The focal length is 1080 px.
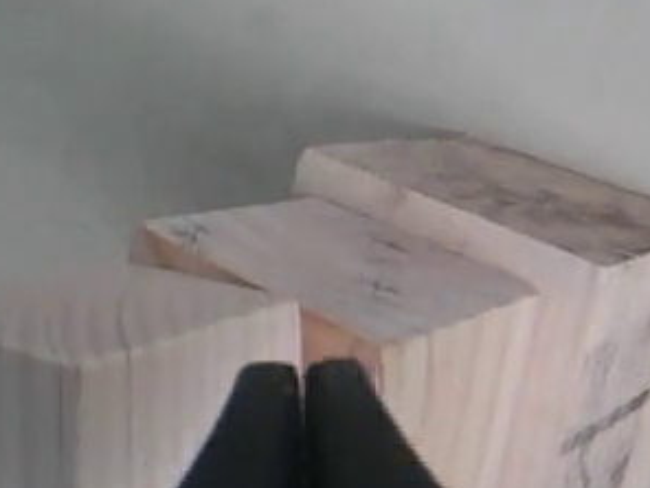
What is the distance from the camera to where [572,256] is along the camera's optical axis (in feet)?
0.729

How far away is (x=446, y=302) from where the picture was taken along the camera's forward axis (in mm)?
206

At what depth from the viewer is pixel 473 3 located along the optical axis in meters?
0.313

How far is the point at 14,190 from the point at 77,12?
0.277 feet

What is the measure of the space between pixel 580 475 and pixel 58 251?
0.258m

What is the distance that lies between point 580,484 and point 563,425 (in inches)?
0.97

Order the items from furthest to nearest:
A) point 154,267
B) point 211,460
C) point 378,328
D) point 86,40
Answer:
point 86,40, point 154,267, point 378,328, point 211,460

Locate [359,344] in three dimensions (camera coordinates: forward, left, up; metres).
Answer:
(0.181, -0.006, -0.016)

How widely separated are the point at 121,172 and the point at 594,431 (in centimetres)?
22.6

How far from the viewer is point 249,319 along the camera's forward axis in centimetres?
17.6

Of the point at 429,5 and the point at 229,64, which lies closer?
the point at 429,5

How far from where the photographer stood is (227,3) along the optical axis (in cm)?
36.8

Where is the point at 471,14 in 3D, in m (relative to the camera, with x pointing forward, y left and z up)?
(0.314, -0.043, 0.067)

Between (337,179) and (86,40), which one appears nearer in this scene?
(337,179)

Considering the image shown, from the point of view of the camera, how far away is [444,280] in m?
0.219

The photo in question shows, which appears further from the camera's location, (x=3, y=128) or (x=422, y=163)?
(x=3, y=128)

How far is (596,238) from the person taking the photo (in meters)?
0.237

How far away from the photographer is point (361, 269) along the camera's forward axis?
0.214 m

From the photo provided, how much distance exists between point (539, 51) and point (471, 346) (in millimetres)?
127

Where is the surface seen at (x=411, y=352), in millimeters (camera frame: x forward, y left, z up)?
(186, -15, -18)

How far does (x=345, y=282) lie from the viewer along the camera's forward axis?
205 millimetres

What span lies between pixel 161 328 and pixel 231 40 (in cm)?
22.0

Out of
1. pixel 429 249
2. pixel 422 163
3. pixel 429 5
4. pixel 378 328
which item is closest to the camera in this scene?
pixel 378 328
